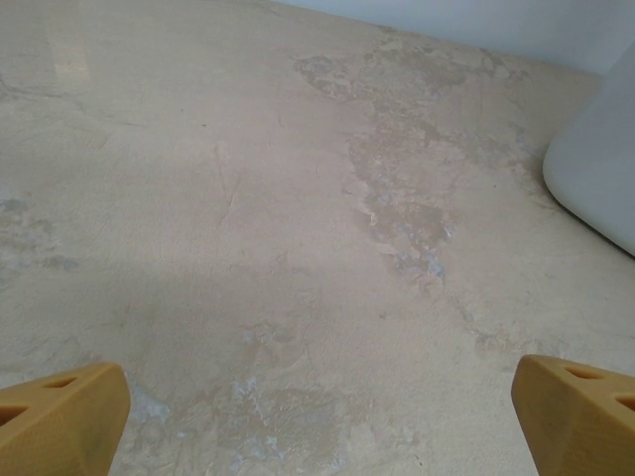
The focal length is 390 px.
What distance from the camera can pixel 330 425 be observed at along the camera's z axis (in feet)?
0.719

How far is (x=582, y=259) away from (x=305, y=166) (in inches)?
10.97

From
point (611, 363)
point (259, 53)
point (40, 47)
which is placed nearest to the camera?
point (611, 363)

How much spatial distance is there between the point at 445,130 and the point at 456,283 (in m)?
0.202

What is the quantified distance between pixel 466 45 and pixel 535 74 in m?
0.117

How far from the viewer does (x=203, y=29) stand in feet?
1.379

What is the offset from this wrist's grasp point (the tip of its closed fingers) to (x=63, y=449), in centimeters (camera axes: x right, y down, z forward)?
(-4.8, 0.6, -2.1)

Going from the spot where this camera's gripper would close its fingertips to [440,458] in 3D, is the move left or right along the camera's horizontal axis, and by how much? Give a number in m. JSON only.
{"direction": "right", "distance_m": 0.073}

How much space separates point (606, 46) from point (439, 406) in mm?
694

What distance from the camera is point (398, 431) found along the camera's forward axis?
0.746 ft

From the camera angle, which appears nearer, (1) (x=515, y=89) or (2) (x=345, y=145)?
(2) (x=345, y=145)

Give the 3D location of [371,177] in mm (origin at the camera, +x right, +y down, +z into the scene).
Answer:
(53, -53, 352)

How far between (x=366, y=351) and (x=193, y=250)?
13.3 cm

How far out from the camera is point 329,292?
0.888 feet

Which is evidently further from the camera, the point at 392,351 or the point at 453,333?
the point at 453,333

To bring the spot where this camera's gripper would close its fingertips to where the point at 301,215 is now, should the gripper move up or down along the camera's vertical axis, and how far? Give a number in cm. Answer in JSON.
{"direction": "up", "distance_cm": 5.0}

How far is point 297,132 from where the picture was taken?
0.360m

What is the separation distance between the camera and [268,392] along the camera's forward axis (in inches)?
8.70

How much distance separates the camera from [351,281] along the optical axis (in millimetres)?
281

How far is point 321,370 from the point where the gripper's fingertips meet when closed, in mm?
151

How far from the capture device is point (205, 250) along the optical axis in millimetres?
264

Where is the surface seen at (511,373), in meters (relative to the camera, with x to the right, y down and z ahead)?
(0.140, 0.098, 0.272)

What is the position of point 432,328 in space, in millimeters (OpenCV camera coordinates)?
(85, 67, 275)

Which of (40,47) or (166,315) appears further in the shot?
(40,47)

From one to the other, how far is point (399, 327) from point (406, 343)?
12 mm

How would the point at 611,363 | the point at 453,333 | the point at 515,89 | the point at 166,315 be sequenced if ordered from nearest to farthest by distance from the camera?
the point at 166,315
the point at 453,333
the point at 611,363
the point at 515,89

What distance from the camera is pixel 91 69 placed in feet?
1.103
